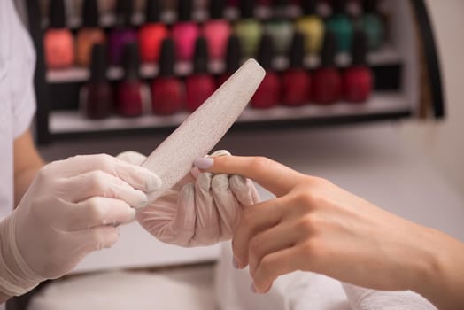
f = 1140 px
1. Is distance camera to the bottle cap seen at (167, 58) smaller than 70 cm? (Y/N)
N
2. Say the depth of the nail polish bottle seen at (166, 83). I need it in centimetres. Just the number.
124
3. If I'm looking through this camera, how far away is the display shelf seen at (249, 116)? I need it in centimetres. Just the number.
127
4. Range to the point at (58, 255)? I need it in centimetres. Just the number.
81
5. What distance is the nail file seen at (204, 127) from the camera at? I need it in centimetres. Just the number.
84
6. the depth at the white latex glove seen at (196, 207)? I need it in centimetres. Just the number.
85
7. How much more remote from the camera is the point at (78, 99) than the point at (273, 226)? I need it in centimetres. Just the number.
44
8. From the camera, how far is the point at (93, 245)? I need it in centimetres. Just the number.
81
